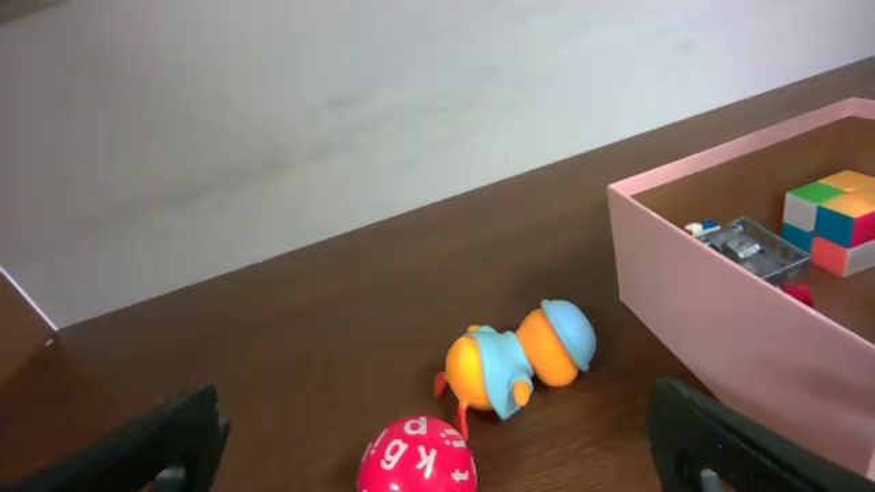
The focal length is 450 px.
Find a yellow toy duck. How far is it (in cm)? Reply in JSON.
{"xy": [494, 360], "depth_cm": 28.6}
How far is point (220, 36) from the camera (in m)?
0.511
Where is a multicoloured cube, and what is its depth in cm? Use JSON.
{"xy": [830, 205], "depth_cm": 29.8}
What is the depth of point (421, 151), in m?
0.601
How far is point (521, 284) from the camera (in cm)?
41.3
